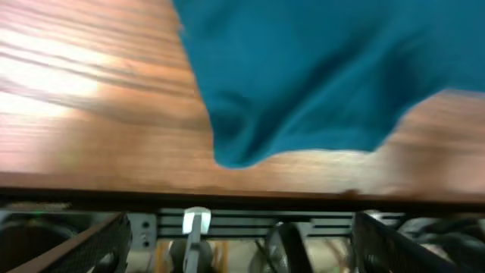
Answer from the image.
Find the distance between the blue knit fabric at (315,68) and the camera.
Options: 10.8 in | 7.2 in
7.2 in
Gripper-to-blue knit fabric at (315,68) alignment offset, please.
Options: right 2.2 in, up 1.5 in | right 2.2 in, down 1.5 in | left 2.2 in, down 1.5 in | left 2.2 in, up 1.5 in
right 2.2 in, up 1.5 in
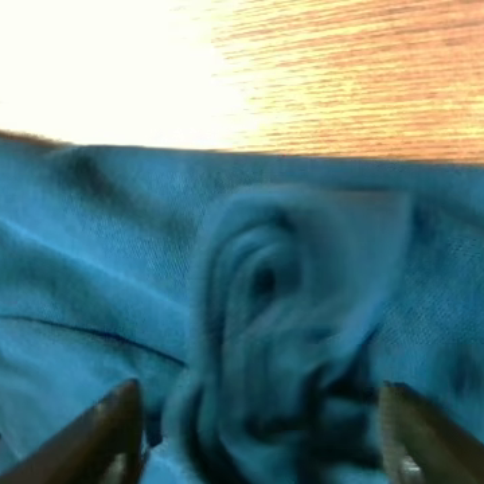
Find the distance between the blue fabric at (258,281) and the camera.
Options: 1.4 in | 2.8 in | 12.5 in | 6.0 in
6.0 in
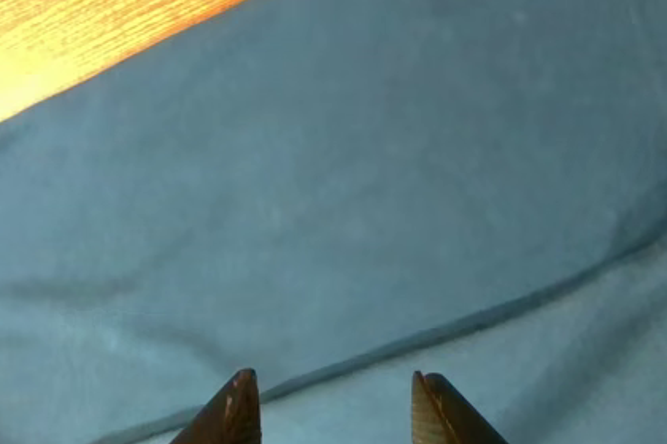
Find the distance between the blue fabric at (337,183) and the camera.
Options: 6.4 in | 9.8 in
9.8 in
